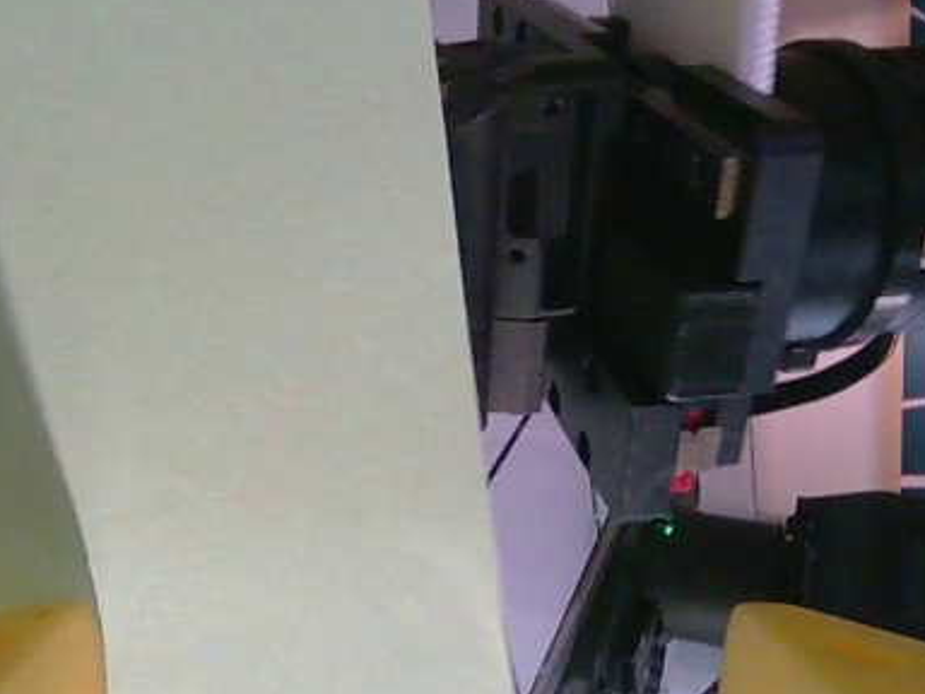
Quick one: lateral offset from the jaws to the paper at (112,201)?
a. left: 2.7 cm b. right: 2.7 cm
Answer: a
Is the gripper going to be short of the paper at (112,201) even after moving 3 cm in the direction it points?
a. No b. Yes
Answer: a
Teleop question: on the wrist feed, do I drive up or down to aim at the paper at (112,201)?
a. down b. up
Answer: b
